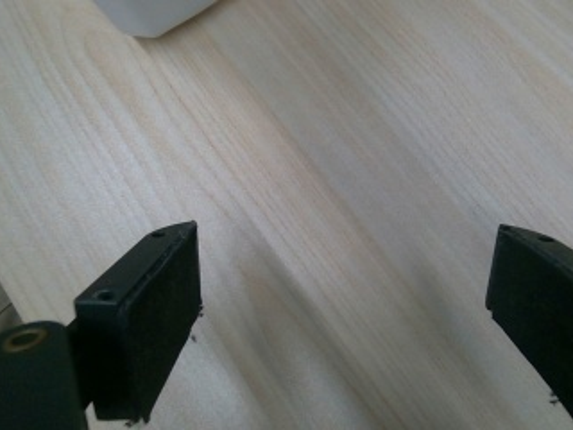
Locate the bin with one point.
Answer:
(149, 13)

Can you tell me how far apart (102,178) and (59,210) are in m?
0.018

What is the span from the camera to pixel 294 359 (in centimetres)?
12.1

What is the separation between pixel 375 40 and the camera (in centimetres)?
13.6

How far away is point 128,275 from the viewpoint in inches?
2.82

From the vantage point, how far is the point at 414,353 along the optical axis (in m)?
0.118

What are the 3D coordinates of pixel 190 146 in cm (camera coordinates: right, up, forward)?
(-3.3, 2.4, 13.6)

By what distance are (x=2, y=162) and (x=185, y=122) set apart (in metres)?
0.066

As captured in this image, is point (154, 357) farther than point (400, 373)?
No

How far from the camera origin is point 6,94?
14.6 centimetres

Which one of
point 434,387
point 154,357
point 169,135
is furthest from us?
point 169,135

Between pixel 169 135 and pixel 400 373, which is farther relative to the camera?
pixel 169 135

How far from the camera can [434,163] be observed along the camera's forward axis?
0.416ft

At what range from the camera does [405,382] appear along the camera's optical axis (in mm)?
117

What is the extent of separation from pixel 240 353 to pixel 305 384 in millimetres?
22

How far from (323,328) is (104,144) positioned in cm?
9.8

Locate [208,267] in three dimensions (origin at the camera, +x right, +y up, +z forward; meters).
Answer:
(-0.025, -0.017, 0.128)

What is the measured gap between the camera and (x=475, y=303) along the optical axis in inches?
4.66
